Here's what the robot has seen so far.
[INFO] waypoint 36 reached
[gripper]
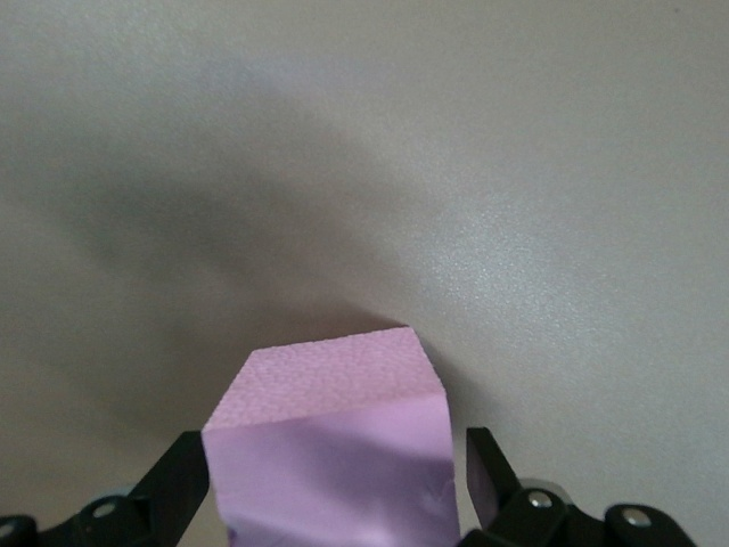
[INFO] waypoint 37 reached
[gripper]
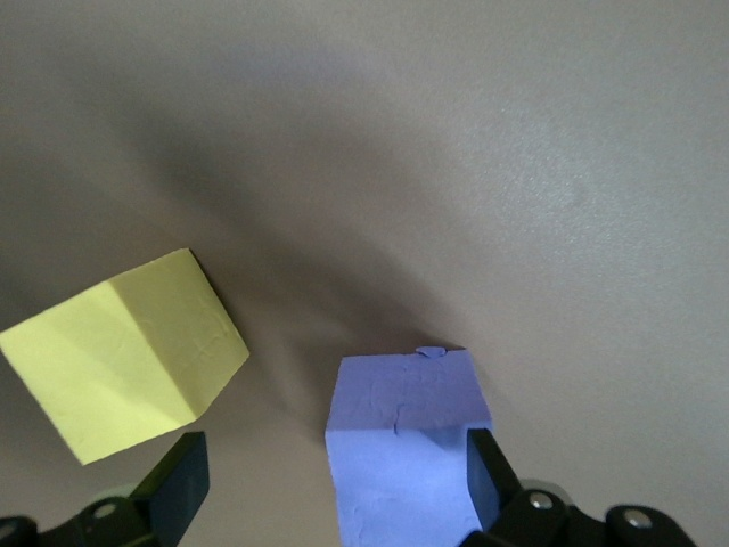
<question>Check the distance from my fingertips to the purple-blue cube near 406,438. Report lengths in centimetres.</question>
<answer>Approximately 2.7 cm.</answer>
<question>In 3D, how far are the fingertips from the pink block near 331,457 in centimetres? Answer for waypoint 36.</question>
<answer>Approximately 6.4 cm.</answer>
